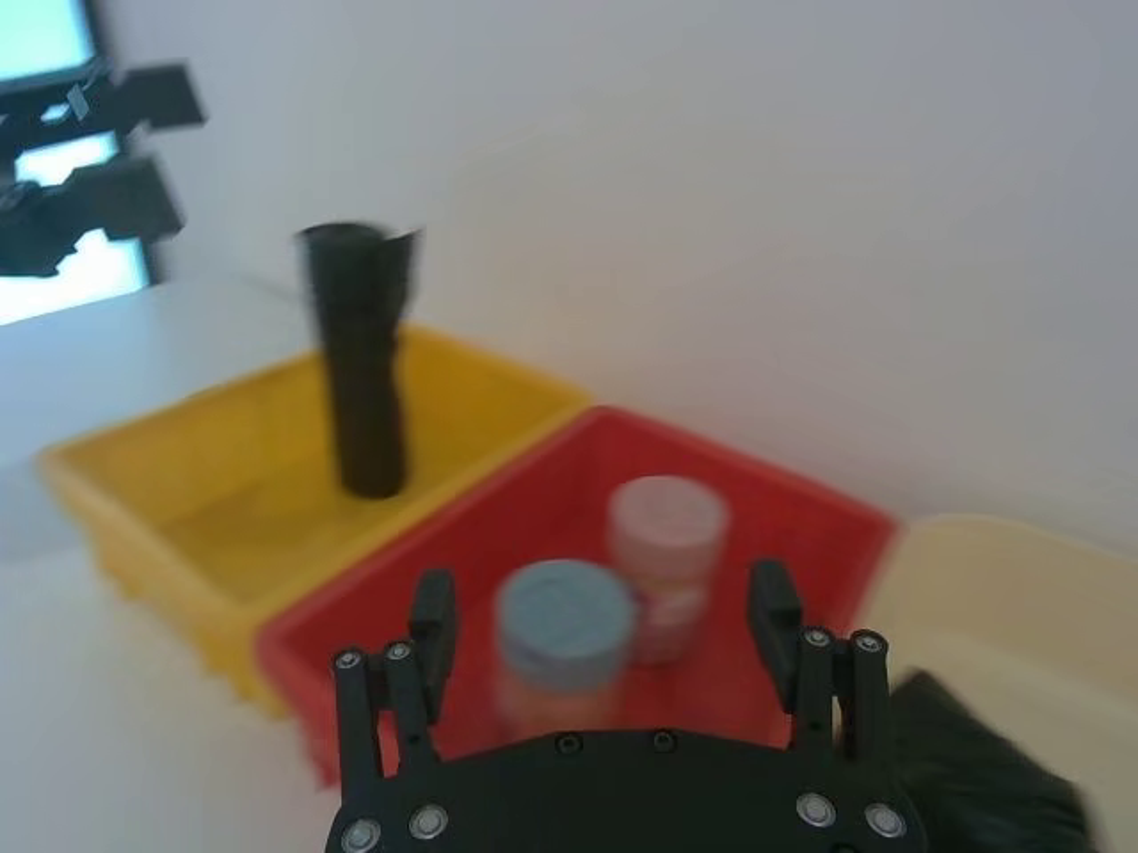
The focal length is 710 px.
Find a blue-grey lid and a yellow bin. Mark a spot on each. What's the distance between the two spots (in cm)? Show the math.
Blue-grey lid: at (566, 612), depth ≈ 25.7 cm
Yellow bin: at (210, 507), depth ≈ 41.4 cm
Gap in the image plane ≈ 21.3 cm
Depth gap = 41.4 - 25.7 = 15.7 cm
Distance = √(gap in the image plane² + depth gap²) = √(21.3² + 15.7²) = 26.5 cm
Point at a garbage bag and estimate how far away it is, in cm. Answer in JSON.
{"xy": [982, 795], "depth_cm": 24.0}
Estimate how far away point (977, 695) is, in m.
0.34
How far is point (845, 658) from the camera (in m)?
0.14
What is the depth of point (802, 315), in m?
0.40
